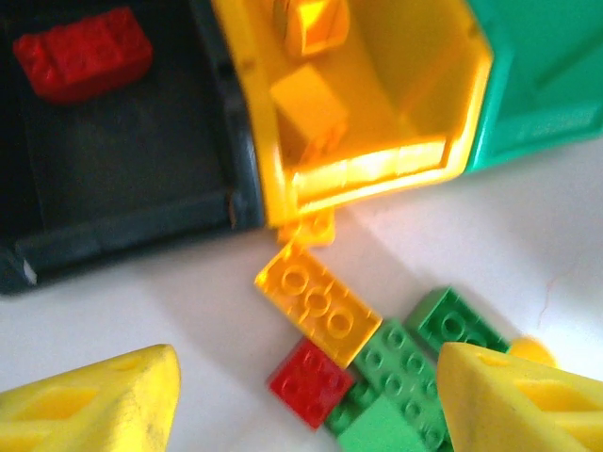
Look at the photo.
The green plate located at (400, 362) vs the surface at (164, 107): is the first one nearer the camera? (Y/N) Answer: Y
What's the z-distance of the red brick located at (80, 52) from the camera? Measure in centimeters. Answer: Around 20.0 cm
What's the z-distance of the surface at (154, 390) from the camera? Measure in centimeters. Answer: Around 8.1 cm
From the camera, how far is the small red cube located at (311, 381)? Measure in centimeters. Answer: Around 18.1 cm
Hey, which is nearer the camera, the surface at (535, 154) or the flat yellow brick located at (316, 301)? Answer: The flat yellow brick located at (316, 301)
